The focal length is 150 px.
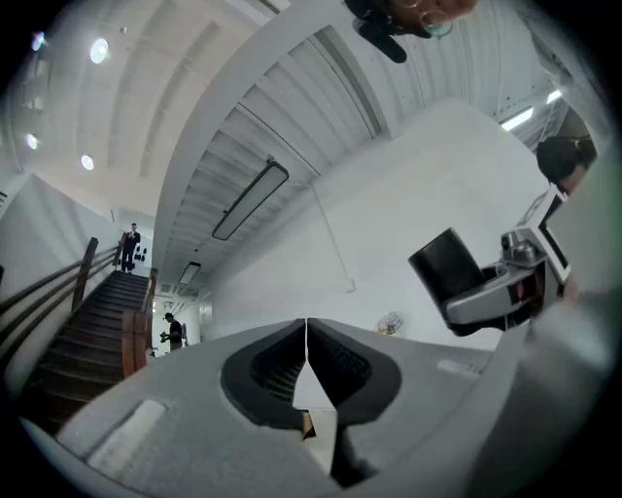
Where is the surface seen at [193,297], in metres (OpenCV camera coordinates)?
(-3.470, 1.535, 3.671)

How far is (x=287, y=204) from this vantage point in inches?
74.93

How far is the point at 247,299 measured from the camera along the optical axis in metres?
1.949

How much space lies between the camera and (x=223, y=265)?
2.790m

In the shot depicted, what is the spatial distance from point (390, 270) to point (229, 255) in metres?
2.722

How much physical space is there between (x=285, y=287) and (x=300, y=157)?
4.592 feet

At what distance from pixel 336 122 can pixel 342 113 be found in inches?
3.92

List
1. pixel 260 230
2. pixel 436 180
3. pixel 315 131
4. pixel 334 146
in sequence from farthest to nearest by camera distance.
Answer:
pixel 260 230 > pixel 334 146 > pixel 315 131 > pixel 436 180

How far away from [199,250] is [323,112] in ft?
9.266

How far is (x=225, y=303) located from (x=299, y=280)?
5.866 feet

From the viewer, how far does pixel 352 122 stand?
1.151m

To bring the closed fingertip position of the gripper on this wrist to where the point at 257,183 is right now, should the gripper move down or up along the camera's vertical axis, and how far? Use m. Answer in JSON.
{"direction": "up", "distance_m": 0.592}

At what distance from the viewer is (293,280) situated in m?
1.493

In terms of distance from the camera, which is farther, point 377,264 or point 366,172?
point 366,172

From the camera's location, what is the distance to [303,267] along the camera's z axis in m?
1.456

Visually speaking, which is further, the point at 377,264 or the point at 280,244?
the point at 280,244

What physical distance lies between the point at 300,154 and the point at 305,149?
0.072 m

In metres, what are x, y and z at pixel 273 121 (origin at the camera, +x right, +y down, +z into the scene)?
(-0.302, -1.091, 1.030)

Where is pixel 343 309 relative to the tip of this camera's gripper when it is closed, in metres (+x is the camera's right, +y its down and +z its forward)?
(0.270, 0.448, 0.985)

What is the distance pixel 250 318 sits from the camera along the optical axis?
1799 mm

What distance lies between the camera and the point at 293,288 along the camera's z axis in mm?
1476

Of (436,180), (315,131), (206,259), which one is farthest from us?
(206,259)

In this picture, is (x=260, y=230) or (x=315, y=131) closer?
(x=315, y=131)

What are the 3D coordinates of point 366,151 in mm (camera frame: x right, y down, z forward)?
(611, -1000, 1323)

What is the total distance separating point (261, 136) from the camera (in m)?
1.129

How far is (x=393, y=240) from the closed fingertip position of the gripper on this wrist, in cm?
108.1

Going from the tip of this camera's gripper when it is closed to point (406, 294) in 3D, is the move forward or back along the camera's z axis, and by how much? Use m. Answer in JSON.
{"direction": "forward", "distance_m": 0.737}
